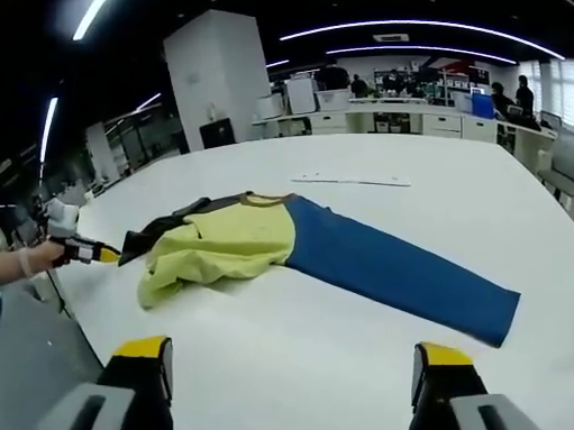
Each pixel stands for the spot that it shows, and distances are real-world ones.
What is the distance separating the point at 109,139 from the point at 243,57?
4425 millimetres

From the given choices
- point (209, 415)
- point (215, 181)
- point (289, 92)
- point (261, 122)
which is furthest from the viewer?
point (261, 122)

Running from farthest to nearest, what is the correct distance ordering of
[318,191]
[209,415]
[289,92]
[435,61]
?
1. [435,61]
2. [289,92]
3. [318,191]
4. [209,415]

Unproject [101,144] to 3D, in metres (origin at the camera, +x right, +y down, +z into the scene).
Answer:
(-4.716, -1.927, 4.493)

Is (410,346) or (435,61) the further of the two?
(435,61)

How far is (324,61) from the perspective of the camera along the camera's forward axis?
17.231ft

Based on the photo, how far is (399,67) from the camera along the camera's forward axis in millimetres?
4674

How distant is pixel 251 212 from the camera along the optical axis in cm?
48.6

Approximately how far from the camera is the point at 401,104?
8.265 feet

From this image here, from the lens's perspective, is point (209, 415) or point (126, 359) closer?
point (126, 359)

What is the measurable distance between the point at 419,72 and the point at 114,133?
25.507ft

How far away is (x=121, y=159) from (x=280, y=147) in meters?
5.984

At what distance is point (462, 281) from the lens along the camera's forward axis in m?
0.221

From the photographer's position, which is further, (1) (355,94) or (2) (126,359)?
(1) (355,94)

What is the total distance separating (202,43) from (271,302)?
329.7cm

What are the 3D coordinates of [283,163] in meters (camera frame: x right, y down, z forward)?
(-0.011, -0.177, 0.796)

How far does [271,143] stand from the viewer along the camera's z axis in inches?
46.32

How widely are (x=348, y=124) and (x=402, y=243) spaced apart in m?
2.296

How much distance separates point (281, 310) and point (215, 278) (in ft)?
0.348

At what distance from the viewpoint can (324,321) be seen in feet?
0.751

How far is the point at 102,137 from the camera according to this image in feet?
14.714

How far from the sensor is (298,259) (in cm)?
32.1

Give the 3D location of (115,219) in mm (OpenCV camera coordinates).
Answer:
(-634, 3, 708)
